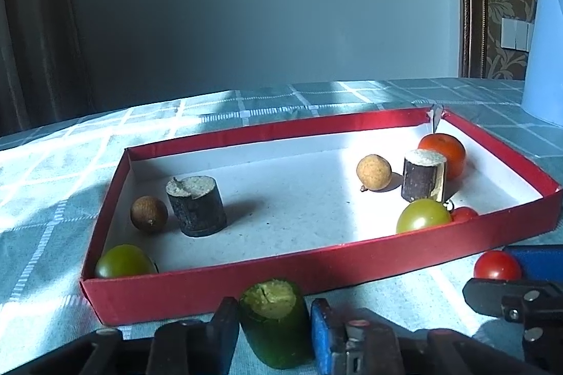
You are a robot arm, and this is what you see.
In real life, the one that is shorter in length out of the brown round fruit near 148,213 and the dark cut cylinder near 194,196 is the brown round fruit.
As the camera sees it, getting the dark cut cylinder near 194,196 to the brown round fruit near 148,213 takes a move of 3 cm to the left, 1 cm down and 1 cm forward.
